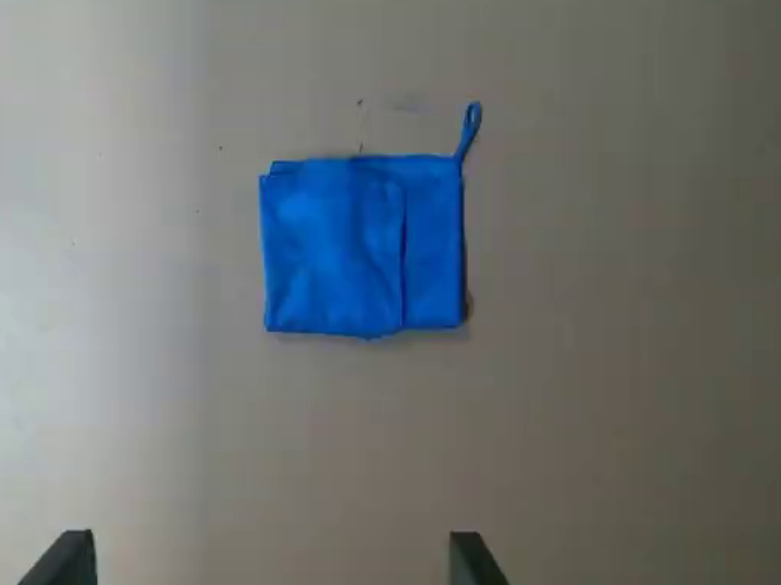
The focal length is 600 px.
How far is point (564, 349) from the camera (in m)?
0.523
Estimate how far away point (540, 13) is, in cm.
47.2
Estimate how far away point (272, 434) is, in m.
0.552
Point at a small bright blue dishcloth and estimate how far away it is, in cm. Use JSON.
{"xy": [363, 232], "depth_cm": 50.3}
